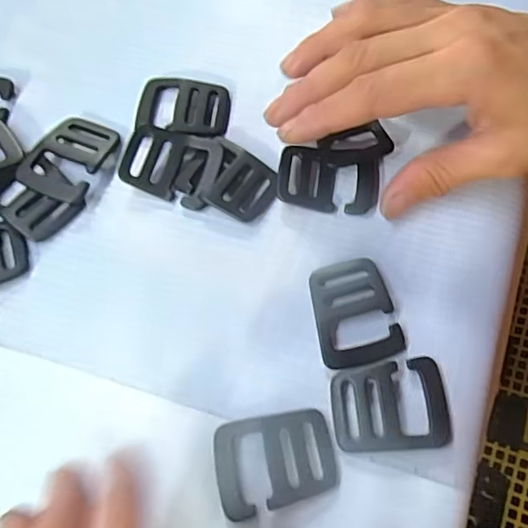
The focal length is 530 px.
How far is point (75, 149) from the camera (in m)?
0.239
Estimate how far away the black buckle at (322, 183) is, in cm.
23.9
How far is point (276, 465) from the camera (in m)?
0.194
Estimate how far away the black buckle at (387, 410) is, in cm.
20.2
